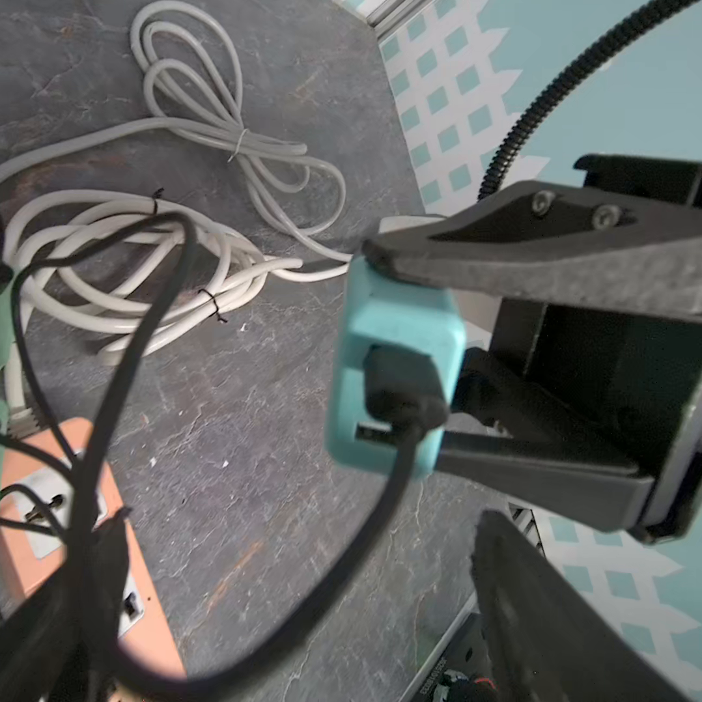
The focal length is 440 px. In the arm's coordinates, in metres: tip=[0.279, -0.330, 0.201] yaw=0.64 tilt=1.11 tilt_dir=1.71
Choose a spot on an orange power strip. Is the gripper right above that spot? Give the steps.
Orange power strip: pixel (28, 553)
Spot straight below the gripper: (62, 532)
Gap right in the picture ≈ -0.010 m
Gap up in the picture ≈ -0.007 m
Picture right, in the arm's axes = (cos(yaw), sin(yaw)) = (cos(0.64), sin(0.64)) = (0.802, 0.597)
Picture up, in the arm's axes = (-sin(yaw), cos(yaw)) = (-0.597, 0.802)
Move = gap right × picture right + gap up × picture up = -0.010 × (0.802, 0.597) + (-0.007) × (-0.597, 0.802) = (-0.004, -0.012) m
Goal = tip + move = (0.279, -0.330) + (-0.004, -0.012) = (0.275, -0.342) m
Length of the move = √((-0.004)² + (-0.012)²) = 0.013 m
Lined up (within 0.02 m)? 0.013 < 0.02, so yes
